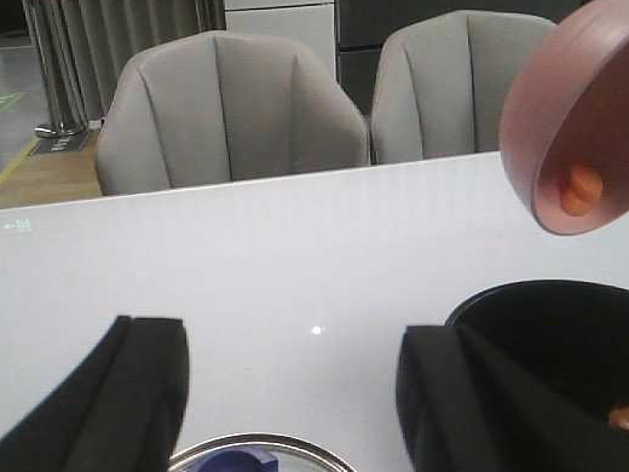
How far back from the lens is pixel (x=509, y=461)? Roughly is fine. Tell me briefly.

0.08m, roughly.

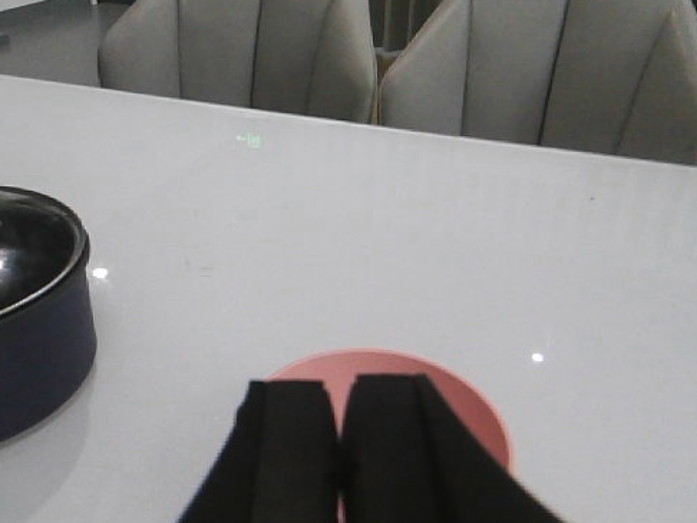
How far back from the lens is pixel (x=597, y=503)? Roughly is fine. Tell me briefly.

0.40m, roughly.

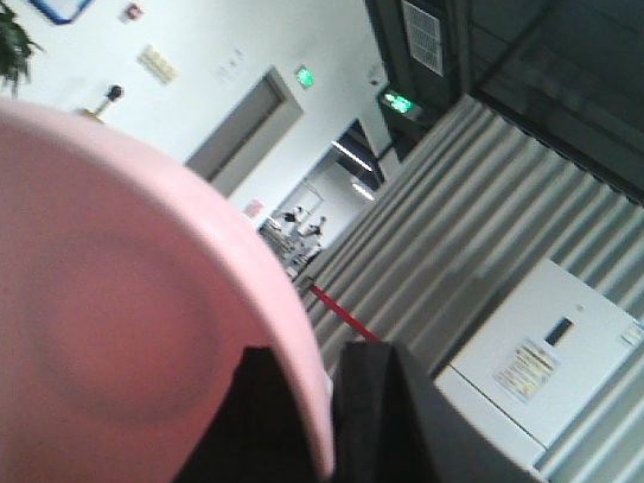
How far back from the lens is pixel (x=174, y=252)? Roughly is fine. Tell me briefly.

0.14m, roughly.

